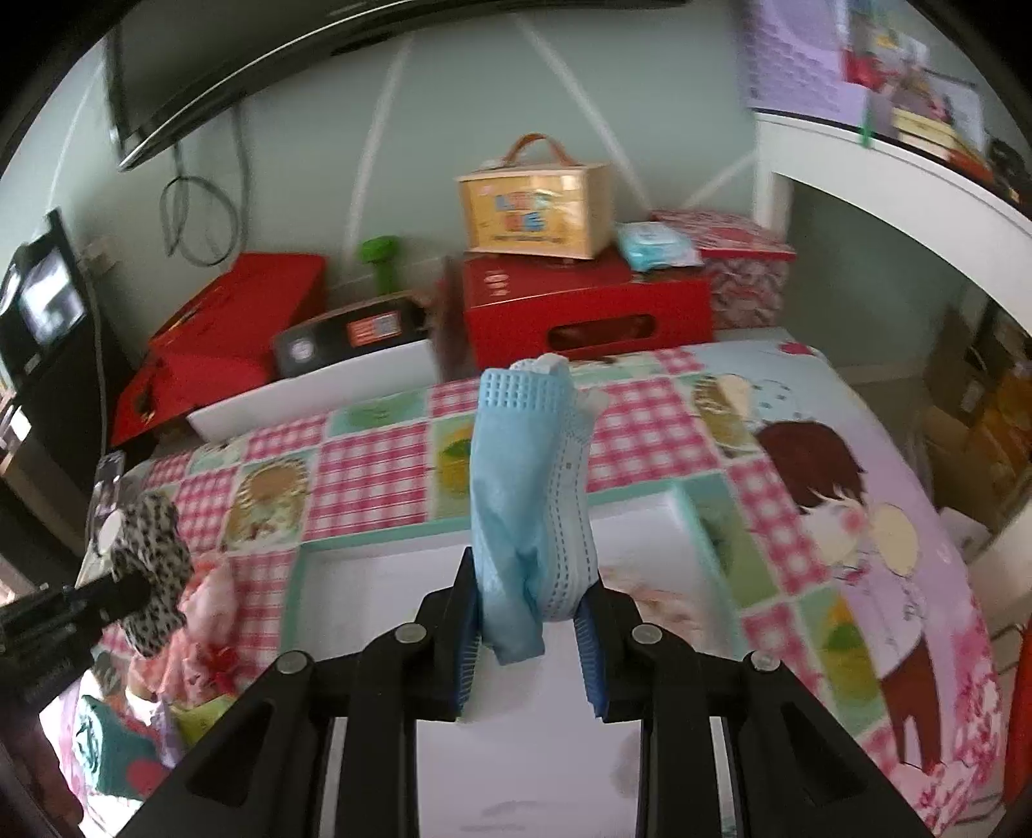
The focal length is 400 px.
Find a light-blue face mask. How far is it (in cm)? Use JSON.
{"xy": [535, 559], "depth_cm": 10.0}
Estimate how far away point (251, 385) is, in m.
0.437
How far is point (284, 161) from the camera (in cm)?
45.2
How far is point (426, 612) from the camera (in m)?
0.085
